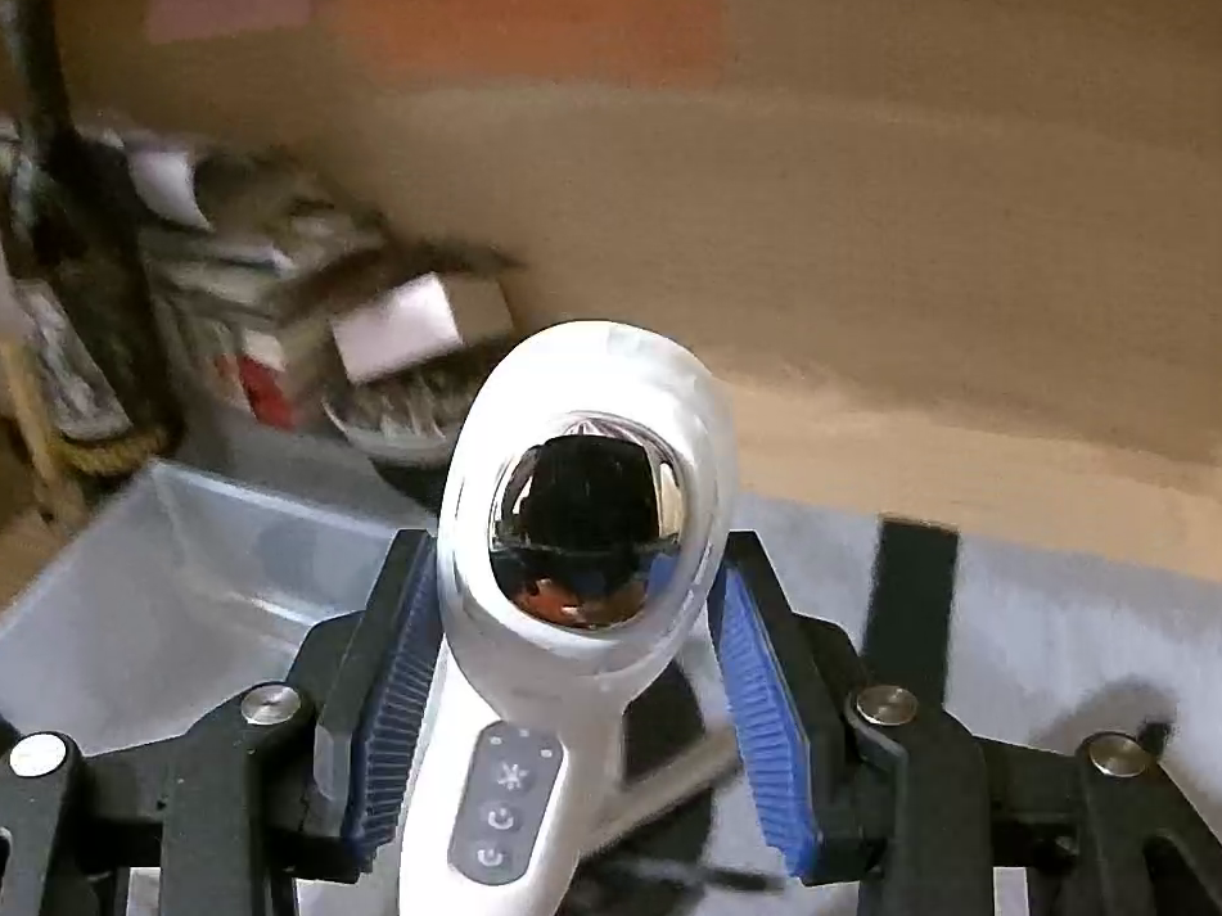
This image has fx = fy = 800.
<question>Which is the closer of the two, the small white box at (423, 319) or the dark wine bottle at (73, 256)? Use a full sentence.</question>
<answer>Of the small white box at (423, 319) and the dark wine bottle at (73, 256), the camera is closer to the dark wine bottle.</answer>
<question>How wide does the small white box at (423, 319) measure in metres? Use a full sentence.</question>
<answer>The real-world width of the small white box at (423, 319) is close to 0.040 meters.</answer>
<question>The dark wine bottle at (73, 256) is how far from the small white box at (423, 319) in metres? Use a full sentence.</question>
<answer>The real-world distance between the small white box at (423, 319) and the dark wine bottle at (73, 256) is approximately 0.180 meters.</answer>
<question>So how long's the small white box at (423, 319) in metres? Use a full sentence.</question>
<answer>A ruler laid along the small white box at (423, 319) would read about 0.095 meters.</answer>
